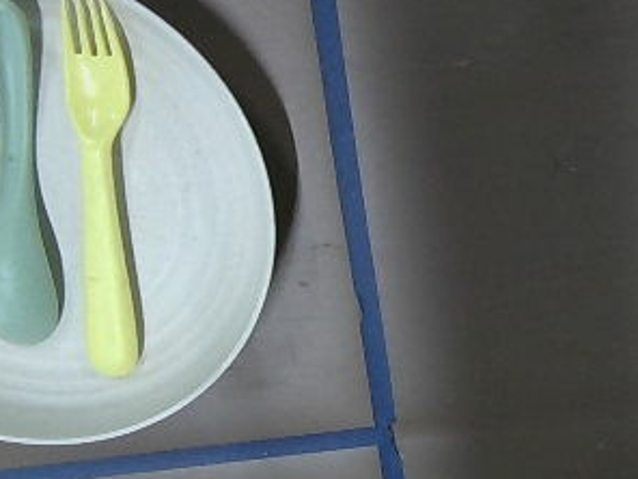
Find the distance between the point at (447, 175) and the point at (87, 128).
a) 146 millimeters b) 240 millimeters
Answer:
a
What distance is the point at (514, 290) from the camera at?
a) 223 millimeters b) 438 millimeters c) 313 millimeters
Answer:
b
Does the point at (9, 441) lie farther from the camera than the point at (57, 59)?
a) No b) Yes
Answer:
b
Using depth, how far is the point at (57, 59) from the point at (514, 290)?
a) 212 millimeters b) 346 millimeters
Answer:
a
